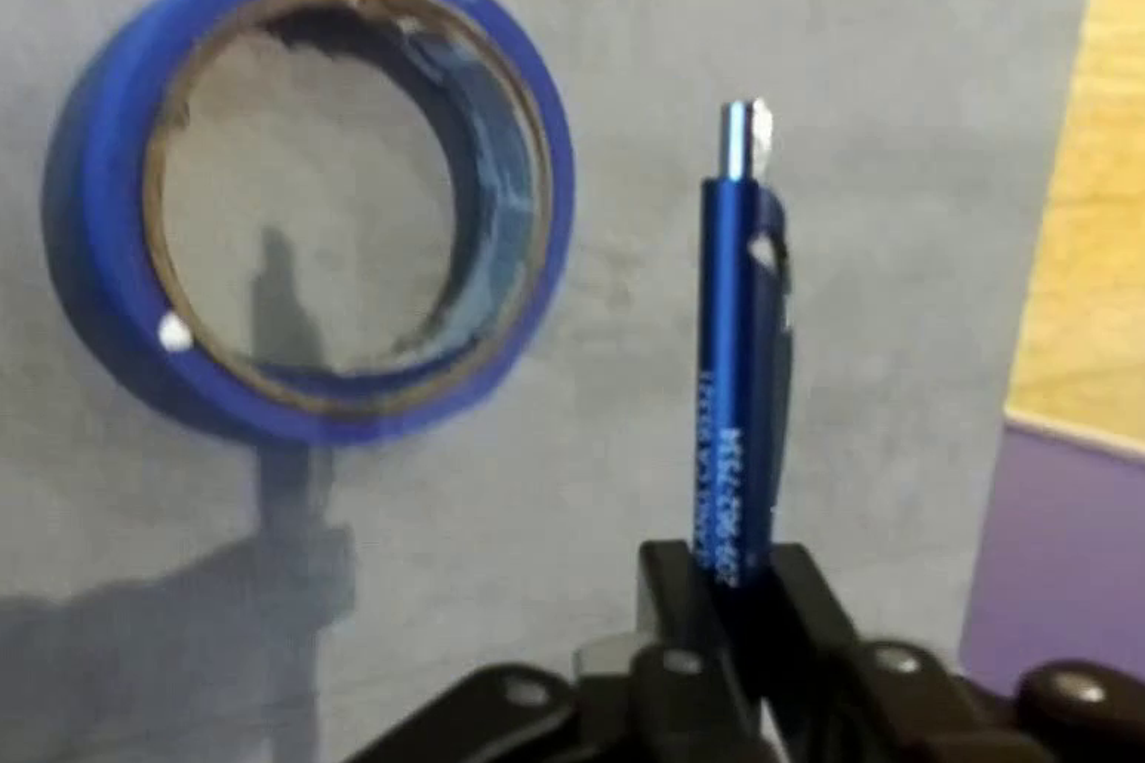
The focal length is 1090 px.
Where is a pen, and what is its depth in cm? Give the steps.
Location: (725, 331)
Edges: (737, 587), (752, 101)
Size in the image = sqrt((752 - 737)^2 + (587 - 101)^2) = 486 px
Actual size ≈ 6.6 cm
Depth = focal length * actual size / size in the image = 1090 * 6.6 / 486 = 14.8 cm
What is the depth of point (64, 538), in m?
0.223
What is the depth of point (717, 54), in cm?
26.7
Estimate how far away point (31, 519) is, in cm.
21.8
